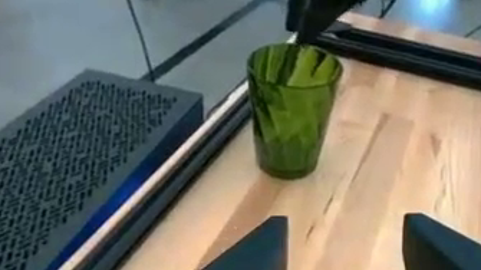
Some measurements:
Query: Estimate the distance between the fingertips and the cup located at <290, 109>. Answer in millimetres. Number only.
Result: 329
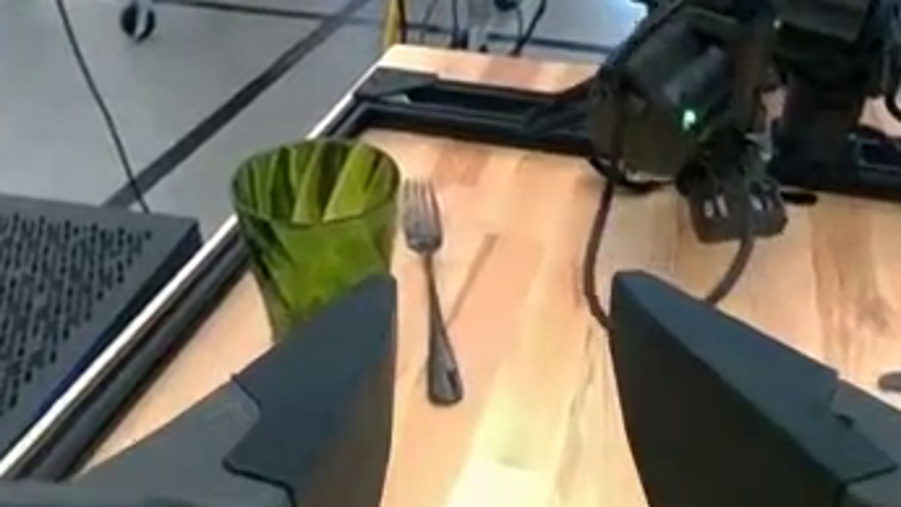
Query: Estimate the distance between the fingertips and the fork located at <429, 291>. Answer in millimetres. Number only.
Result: 444
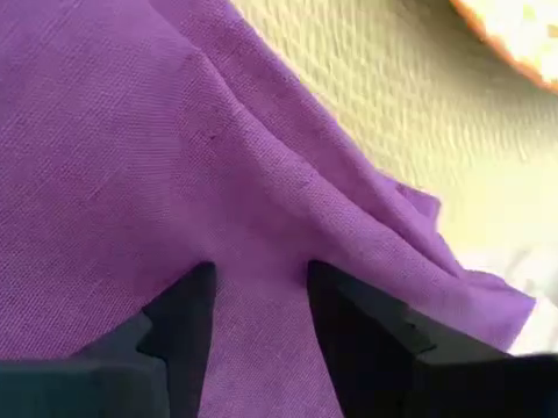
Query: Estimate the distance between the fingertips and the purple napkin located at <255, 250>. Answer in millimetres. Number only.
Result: 9
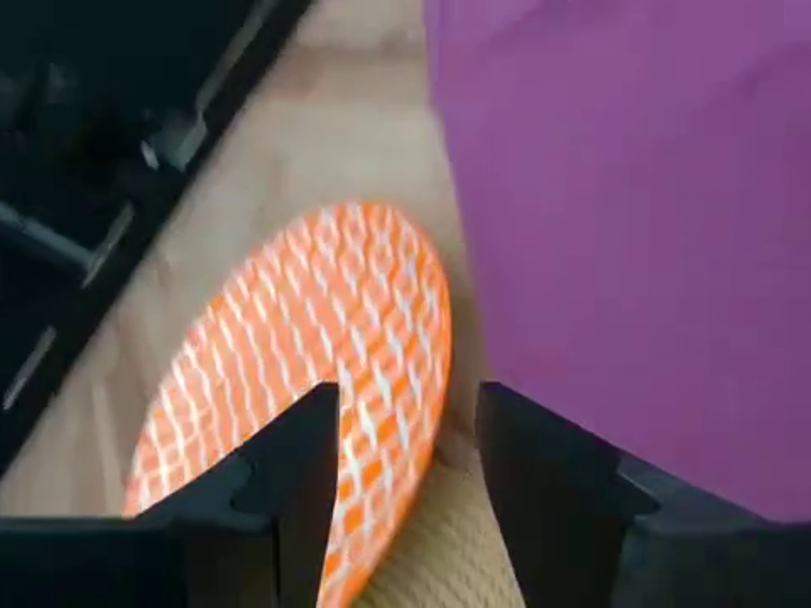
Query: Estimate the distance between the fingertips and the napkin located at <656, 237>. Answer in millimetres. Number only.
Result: 108
